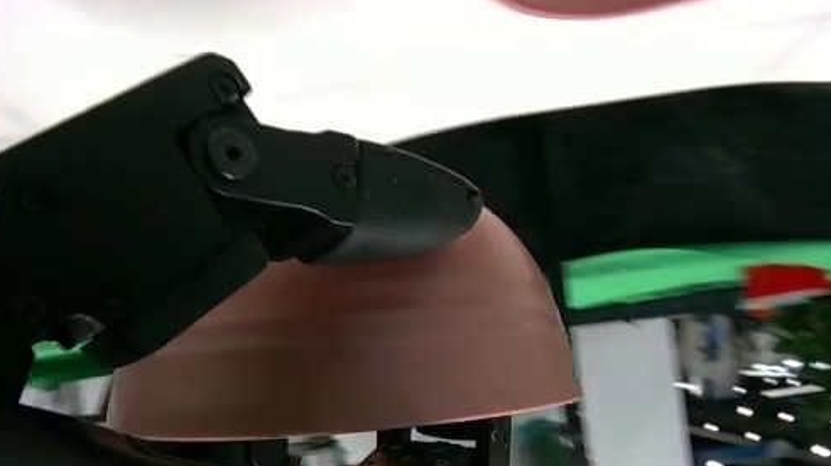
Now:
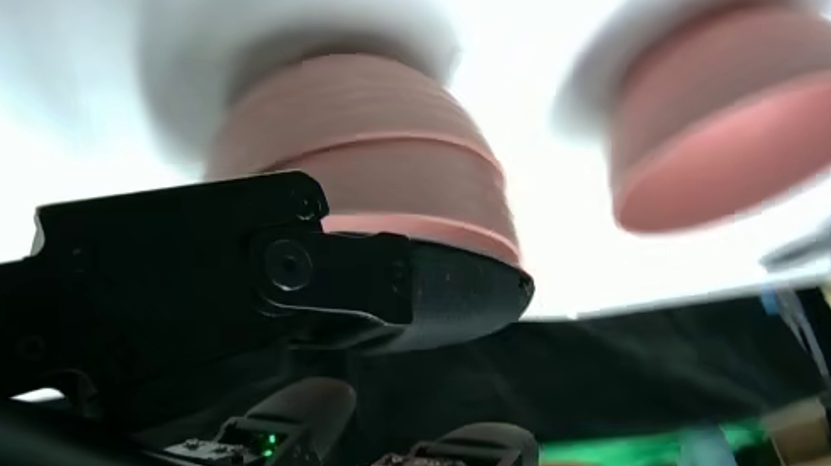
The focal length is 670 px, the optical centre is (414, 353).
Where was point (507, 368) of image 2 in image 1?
[738, 149]
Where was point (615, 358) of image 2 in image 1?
out of view
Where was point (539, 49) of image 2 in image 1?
out of view
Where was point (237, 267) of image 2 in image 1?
on the gripper
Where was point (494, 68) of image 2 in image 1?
out of view
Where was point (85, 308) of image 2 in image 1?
on the gripper
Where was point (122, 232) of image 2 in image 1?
on the gripper
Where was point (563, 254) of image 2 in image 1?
out of view
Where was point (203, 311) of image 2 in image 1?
on the gripper
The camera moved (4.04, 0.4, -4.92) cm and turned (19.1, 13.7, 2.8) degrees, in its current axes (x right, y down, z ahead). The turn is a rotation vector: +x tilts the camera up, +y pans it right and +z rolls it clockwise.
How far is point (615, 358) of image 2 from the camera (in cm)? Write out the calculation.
Same point in image 1: out of view, so can't triangulate
Depth ≈ 85.6 cm
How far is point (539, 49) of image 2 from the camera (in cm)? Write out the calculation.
Same point in image 1: out of view, so can't triangulate
Depth ≈ 27.6 cm
